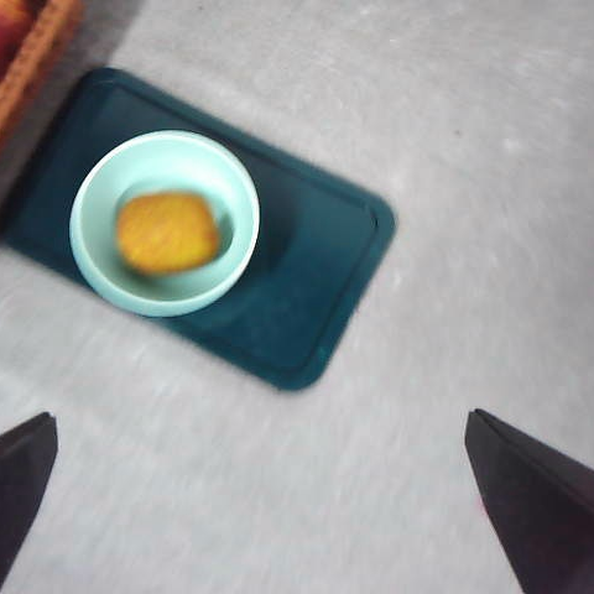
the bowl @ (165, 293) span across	12.1 cm
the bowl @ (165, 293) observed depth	37.4 cm
